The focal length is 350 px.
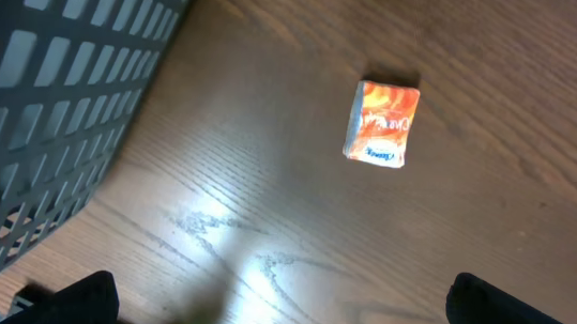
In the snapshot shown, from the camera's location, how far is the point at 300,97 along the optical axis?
1.142ft

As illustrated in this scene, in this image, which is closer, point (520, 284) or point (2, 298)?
point (520, 284)

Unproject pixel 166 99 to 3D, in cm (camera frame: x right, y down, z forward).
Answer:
(-12.5, -6.3, 35.4)

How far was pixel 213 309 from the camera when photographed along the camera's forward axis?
1.314 feet

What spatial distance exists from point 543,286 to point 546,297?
0.60 inches

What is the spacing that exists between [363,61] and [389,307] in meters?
0.270

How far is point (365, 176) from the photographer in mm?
362

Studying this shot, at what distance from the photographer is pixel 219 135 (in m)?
0.359

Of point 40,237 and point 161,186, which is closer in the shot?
point 40,237

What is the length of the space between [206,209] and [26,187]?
0.188 meters

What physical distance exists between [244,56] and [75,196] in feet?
0.666

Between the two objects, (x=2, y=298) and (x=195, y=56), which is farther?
(x=2, y=298)

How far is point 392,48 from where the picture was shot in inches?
13.20

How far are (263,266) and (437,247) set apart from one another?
0.190 metres

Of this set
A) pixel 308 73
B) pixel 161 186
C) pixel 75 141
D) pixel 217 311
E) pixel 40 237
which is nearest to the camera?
pixel 75 141

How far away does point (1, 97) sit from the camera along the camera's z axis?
14.1 cm

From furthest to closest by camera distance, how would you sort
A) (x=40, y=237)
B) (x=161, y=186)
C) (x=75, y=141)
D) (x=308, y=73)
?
(x=161, y=186)
(x=308, y=73)
(x=40, y=237)
(x=75, y=141)

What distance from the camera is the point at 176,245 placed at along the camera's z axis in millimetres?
386

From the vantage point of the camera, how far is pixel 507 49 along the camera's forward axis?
0.331 meters

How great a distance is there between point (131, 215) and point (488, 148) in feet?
1.258

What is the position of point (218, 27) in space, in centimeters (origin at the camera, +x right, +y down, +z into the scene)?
(-6.8, -13.1, 33.8)

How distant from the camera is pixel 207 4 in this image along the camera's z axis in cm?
33.4

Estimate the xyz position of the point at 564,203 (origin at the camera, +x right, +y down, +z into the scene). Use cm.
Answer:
(28.2, 4.3, 35.8)
